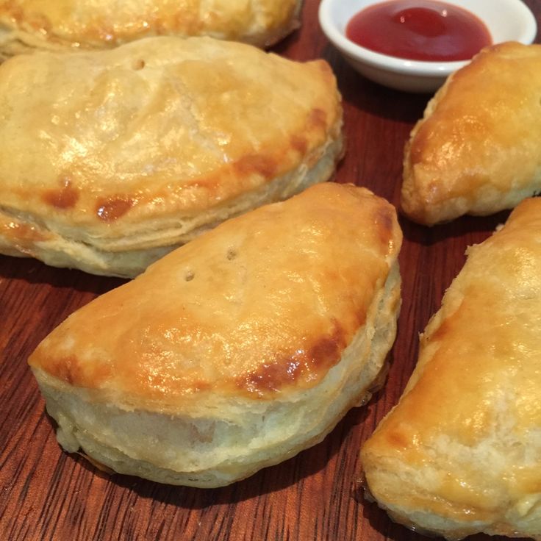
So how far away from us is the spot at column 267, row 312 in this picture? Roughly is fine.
roughly 0.27 m
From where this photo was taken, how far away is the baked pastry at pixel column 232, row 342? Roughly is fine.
roughly 0.26 m
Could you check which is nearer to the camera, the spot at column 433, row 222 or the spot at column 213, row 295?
the spot at column 213, row 295
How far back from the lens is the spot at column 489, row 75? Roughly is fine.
roughly 0.34 m
